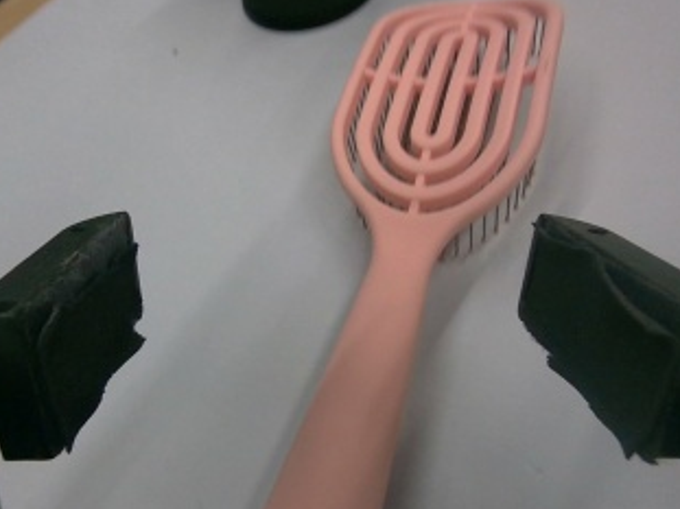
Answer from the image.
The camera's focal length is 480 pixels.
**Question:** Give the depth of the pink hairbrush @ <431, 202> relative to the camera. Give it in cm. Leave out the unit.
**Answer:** 16.4

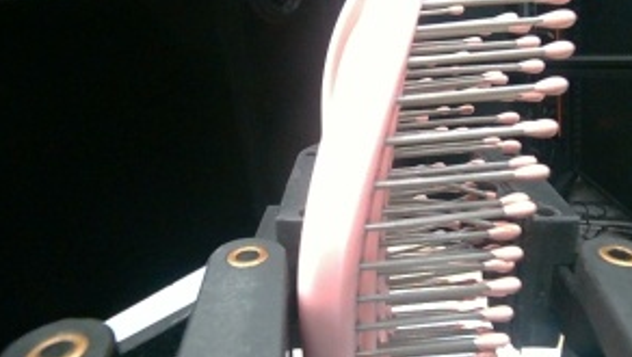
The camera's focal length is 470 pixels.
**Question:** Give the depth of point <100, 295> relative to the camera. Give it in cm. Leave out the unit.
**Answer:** 116.6

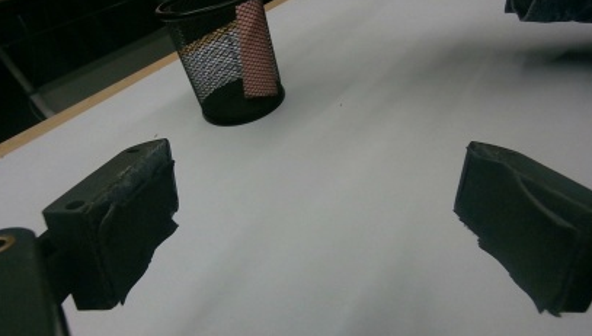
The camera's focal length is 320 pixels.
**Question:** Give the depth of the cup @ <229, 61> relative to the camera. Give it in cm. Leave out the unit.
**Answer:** 25.9

